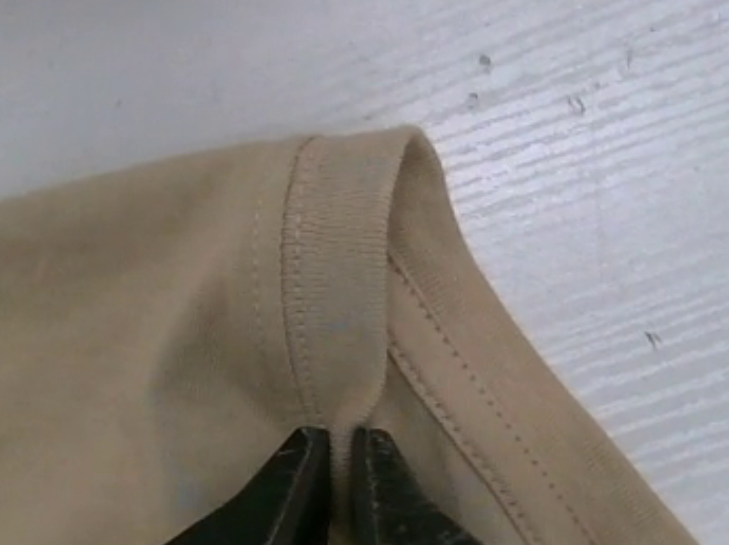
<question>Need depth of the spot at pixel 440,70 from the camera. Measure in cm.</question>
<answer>About 15.6 centimeters.</answer>
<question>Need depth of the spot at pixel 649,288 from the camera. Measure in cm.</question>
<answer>About 14.9 centimeters.</answer>
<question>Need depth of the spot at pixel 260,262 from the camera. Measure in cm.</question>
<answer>About 14.6 centimeters.</answer>
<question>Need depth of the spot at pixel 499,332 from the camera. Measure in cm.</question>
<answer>About 14.9 centimeters.</answer>
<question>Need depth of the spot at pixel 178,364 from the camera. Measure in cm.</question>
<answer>About 15.1 centimeters.</answer>
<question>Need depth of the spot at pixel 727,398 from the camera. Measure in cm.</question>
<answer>About 14.6 centimeters.</answer>
